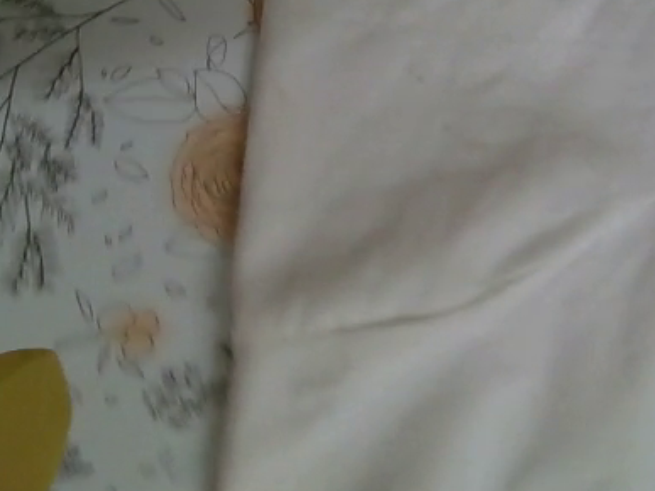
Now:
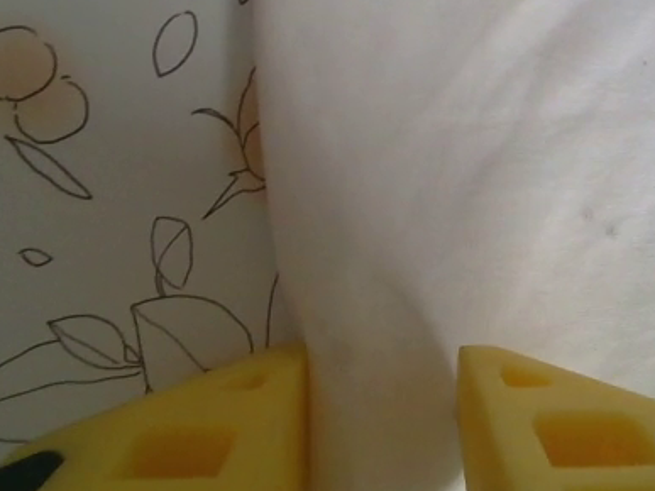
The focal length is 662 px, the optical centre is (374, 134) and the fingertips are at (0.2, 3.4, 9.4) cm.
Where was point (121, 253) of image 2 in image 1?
[193, 46]
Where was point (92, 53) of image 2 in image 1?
out of view
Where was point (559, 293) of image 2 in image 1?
[392, 101]
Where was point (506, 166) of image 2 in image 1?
[373, 41]
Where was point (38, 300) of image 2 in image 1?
[153, 59]
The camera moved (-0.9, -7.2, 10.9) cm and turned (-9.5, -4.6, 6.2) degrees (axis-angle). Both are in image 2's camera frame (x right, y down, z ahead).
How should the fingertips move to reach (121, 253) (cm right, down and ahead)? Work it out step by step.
Match in image 1: (193, 46)
Lens distortion: small
Without the rotation = (193, 46) rotated by (9.5, 4.6, -6.2) degrees = (229, -48)
Parallax in y = -48 − 253 = -301 px
Pixels from centre = -48 − 134 = -182 px
Depth = (focal length × move down − pixels from centre × move ahead) / parallax = (662 × (-7.2) − (-182) × 10.9) / (-301) = (-4766.4 − (-1983.8)) / (-301) = -2782.6 / (-301) = 9.2 cm
Right of the camera = (x − centre x) × depth / focal length = (121 − 374) × 9.2 / 662 = -3.5 cm
Down from the camera = (y − centre y) × depth / focal length = (253 − 134) × 9.2 / 662 = 1.7 cm
From the fingertips = (right, down, depth) − fingertips = (-3.5, 1.7, 9.2) − (0.2, 3.4, 9.4) = (-3.7, -1.7, -0.2) cm
Would the fingertips close on that exact spot? maybe
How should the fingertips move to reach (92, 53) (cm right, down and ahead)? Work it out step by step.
Match in image 1: out of view, so can't triangulate
Depth ≈ 9.1 cm
Right of the camera = (x − centre x) × depth / focal length = (92 − 374) × 9.1 / 662 = -3.9 cm
Down from the camera = (y − centre y) × depth / focal length = (53 − 134) × 9.1 / 662 = -1.1 cm
From the fingertips = (right, down, depth) − fingertips = (-3.9, -1.1, 9.1) − (0.2, 3.4, 9.4) = (-4.1, -4.5, -0.3) cm
Would the fingertips close on that exact spot? no
